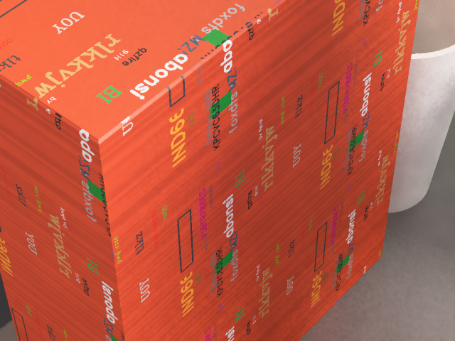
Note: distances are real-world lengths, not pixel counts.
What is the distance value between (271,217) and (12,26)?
12.6cm

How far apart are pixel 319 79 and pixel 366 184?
0.10 meters

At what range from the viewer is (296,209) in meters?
0.43

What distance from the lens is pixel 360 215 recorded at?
0.48m

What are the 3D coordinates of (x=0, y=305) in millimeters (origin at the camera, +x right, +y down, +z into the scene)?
(-199, 119, 1001)

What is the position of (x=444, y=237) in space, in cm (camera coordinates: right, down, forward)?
(10.3, 3.2, 54.1)

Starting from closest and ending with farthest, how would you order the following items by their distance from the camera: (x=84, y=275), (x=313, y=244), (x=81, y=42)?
(x=81, y=42)
(x=84, y=275)
(x=313, y=244)

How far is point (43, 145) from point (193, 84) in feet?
0.15

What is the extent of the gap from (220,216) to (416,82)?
5.32 inches

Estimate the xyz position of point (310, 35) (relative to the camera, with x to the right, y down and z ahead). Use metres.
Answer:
(0.026, -0.043, 0.366)

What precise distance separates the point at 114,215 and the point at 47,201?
31 mm

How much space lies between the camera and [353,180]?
457 millimetres

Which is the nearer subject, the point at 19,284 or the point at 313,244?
the point at 19,284

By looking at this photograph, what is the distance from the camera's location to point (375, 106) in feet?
1.43

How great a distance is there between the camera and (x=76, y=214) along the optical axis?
0.34 meters

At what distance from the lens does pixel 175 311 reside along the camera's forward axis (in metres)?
0.39

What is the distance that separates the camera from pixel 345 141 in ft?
1.41

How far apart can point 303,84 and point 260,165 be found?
0.101ft

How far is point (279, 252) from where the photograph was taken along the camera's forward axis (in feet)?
1.43

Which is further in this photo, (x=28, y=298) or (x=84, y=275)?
(x=28, y=298)

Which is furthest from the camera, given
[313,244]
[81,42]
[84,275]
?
[313,244]

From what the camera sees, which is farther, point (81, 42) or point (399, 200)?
point (399, 200)

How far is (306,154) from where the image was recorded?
16.11 inches
